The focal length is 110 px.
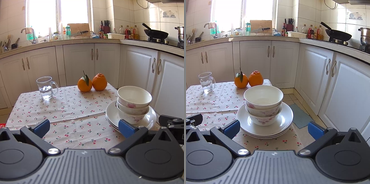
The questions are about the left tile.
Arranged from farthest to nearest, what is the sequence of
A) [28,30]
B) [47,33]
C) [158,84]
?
[47,33] > [28,30] > [158,84]

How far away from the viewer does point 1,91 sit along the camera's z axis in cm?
99.9

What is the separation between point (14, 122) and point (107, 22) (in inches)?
71.00

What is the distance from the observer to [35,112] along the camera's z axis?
1.289ft

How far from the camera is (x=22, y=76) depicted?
104.8 centimetres

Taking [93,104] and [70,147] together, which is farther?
[93,104]

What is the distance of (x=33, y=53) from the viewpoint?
995 millimetres

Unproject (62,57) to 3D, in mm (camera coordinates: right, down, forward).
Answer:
(-340, -397, 1137)

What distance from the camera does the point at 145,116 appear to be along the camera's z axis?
0.352 m

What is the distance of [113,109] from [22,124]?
1.169ft

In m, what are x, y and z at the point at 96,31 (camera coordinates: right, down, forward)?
(0.097, -1.011, 1.563)

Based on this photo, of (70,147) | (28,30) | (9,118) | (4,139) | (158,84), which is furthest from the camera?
(28,30)

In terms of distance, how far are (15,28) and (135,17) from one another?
6.485 ft

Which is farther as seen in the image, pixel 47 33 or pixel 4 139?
pixel 47 33

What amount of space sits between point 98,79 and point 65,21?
4.838 feet

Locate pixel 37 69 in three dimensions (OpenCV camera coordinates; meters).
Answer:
(-0.630, -0.267, 1.091)

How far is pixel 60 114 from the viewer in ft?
1.303

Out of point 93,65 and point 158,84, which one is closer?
point 158,84

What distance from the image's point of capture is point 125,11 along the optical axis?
1.307 m

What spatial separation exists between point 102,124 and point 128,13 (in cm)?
183.3

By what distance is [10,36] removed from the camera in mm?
1079

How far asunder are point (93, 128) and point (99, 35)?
1.607m

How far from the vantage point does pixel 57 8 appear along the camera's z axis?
49.45 inches
